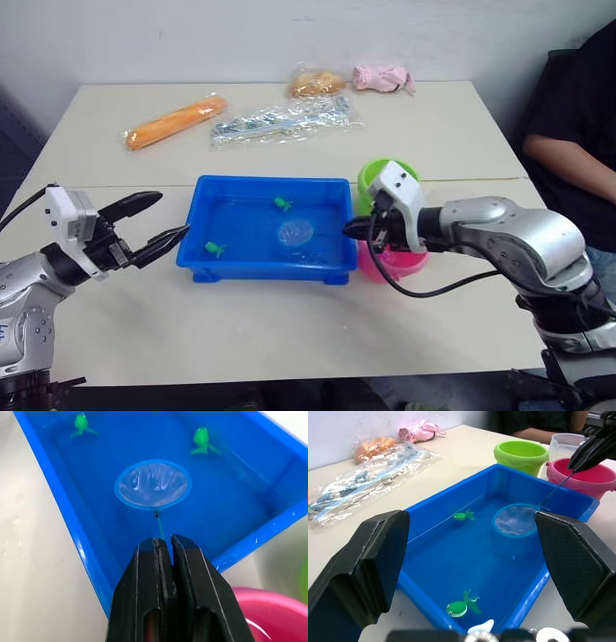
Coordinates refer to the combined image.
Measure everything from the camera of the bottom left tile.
> How far does the surface at <79, 522> sit from the surface at <9, 568>?
12.0 cm.
> How far does the surface at <225, 448> sit from the surface at <272, 500>?
7.5 cm.
> How far does the surface at <75, 466> sit from the surface at <175, 425>?
13.6 cm.
> Can you tell me which is farther away, the surface at <75, 466> or the surface at <9, 568>?
The surface at <75, 466>.
> The surface at <225, 448> closer than the surface at <175, 425>?
Yes.
> Range to the surface at <79, 522>?
15.9 cm.
> How far from the camera would you say the surface at <272, 500> is?
19.4 cm.
